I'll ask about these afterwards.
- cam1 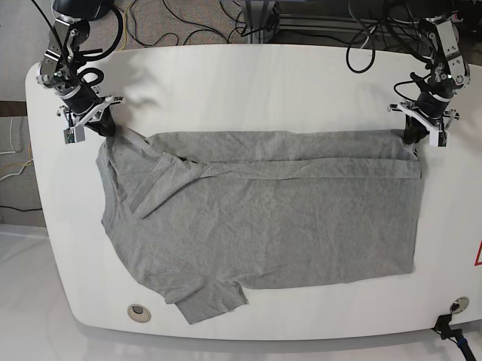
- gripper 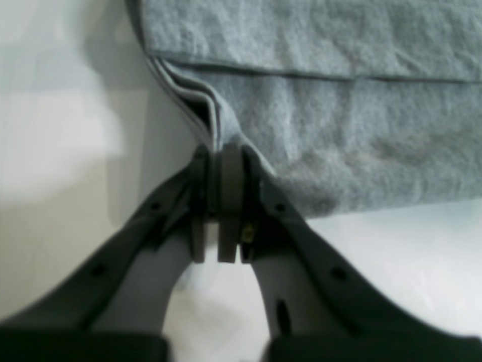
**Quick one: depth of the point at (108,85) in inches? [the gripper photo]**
Around 4.7 in.

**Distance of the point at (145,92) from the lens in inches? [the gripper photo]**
Around 4.7 in.

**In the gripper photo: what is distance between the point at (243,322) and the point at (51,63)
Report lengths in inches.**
Around 5.5 in.

